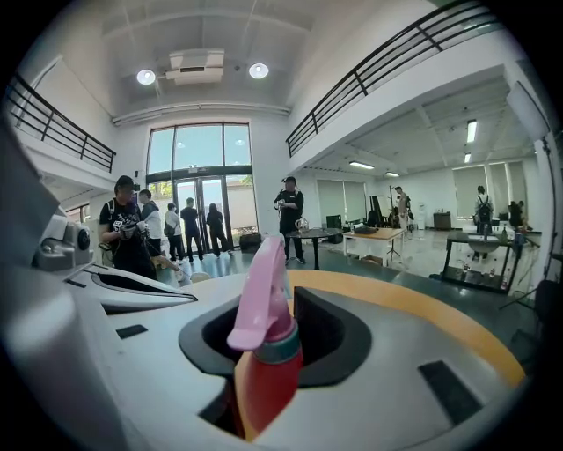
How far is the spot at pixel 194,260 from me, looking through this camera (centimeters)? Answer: The depth is 330.4 cm.
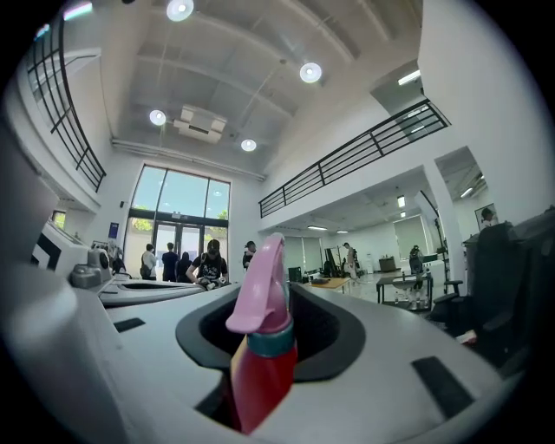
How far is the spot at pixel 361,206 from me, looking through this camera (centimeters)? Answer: The depth is 359.8 cm.
